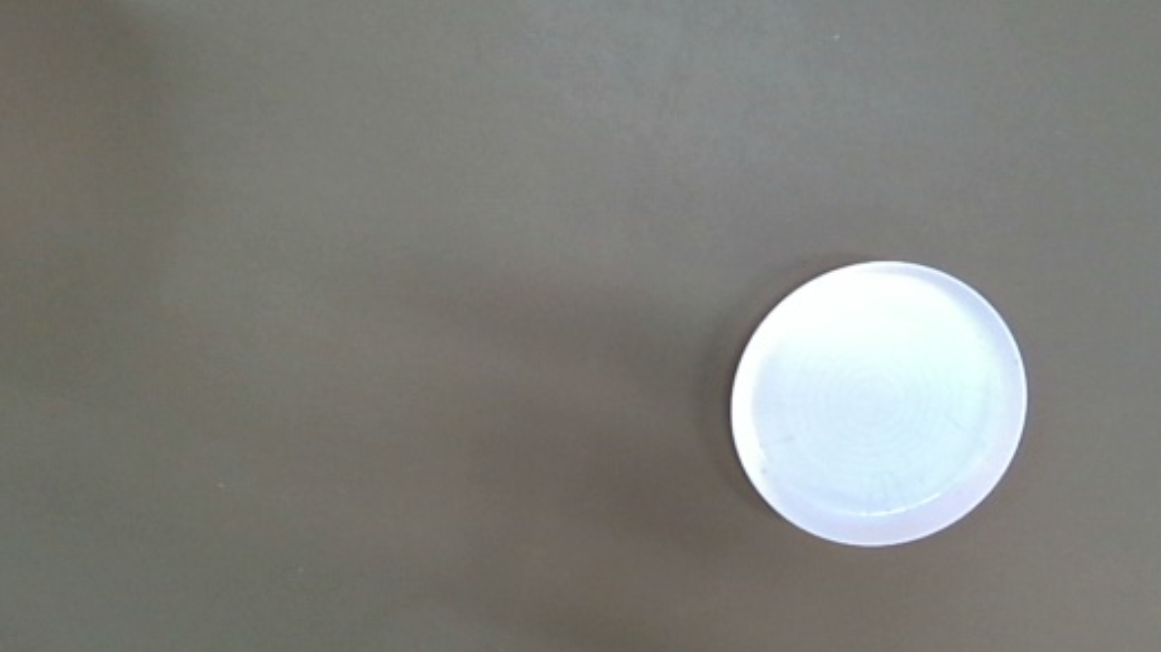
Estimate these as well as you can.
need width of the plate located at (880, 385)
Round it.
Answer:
Probably around 18cm.
